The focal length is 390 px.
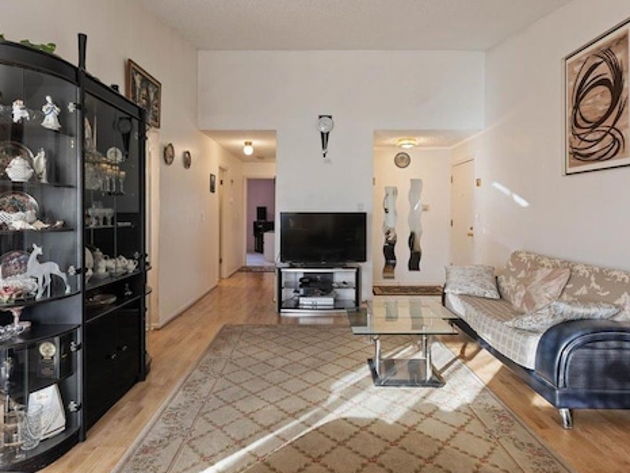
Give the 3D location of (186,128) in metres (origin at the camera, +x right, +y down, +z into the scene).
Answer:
(-1.63, -1.37, 4.93)

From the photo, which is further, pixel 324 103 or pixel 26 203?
pixel 324 103

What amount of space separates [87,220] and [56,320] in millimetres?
591

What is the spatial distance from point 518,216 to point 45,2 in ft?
15.5

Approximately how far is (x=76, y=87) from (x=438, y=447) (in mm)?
2758

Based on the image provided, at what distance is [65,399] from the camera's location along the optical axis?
2.17 metres

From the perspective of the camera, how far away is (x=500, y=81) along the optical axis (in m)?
4.87

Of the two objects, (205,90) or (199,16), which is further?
(205,90)

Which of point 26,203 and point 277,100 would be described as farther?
point 277,100

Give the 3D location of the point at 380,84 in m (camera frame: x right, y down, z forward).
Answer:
(0.86, -2.03, 5.25)

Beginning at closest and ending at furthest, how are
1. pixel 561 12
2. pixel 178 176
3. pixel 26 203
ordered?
pixel 26 203, pixel 561 12, pixel 178 176

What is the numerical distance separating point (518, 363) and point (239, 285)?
4996mm

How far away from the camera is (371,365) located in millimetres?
3239

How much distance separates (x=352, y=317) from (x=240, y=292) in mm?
3355

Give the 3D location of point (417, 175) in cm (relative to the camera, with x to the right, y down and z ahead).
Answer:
(175, -104, 673)

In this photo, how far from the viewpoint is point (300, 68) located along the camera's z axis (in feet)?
17.1

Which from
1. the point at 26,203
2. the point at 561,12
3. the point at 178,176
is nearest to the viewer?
the point at 26,203

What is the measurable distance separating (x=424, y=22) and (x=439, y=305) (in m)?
3.04

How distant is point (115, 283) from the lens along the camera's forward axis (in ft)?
9.32

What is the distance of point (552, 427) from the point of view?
239 centimetres

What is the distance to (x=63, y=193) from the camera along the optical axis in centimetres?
214

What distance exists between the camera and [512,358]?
2.76 metres

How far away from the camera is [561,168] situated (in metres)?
3.79
